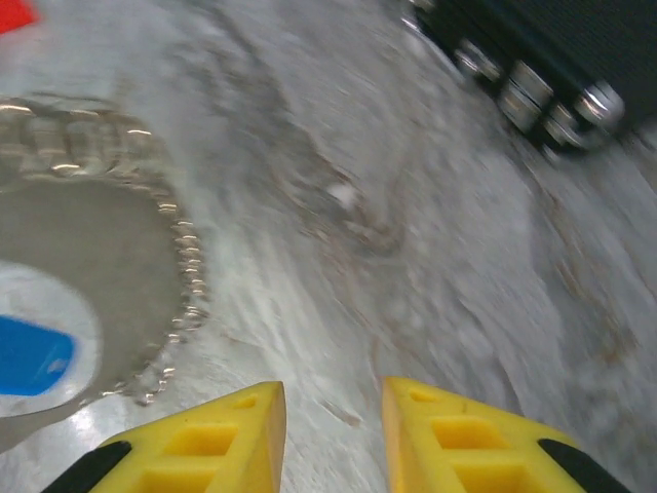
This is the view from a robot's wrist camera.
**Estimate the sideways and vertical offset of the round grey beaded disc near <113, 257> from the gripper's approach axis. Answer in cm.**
left: 14.6 centimetres, then down: 4.9 centimetres

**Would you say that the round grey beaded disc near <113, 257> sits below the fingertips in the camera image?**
no

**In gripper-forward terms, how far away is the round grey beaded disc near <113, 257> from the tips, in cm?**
17.0 centimetres

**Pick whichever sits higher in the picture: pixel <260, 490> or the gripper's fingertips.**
the gripper's fingertips

